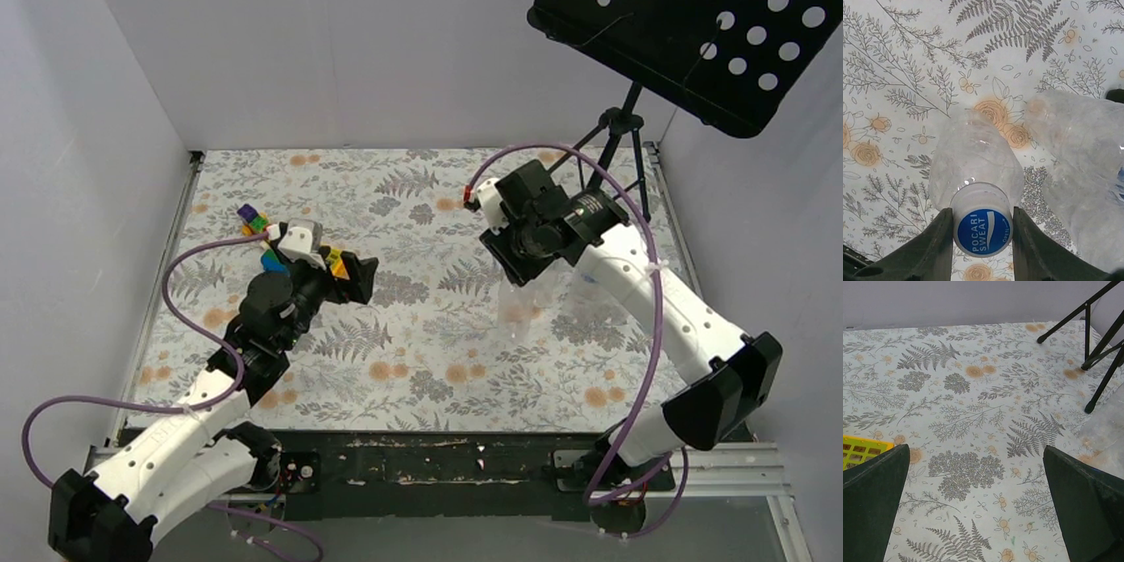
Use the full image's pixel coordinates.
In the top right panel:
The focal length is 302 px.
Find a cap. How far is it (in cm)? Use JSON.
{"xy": [982, 232], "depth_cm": 13.5}
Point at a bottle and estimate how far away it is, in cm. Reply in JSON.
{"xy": [972, 161], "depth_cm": 18.5}
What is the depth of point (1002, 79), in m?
0.324
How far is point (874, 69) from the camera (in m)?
0.301
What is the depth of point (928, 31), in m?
0.295
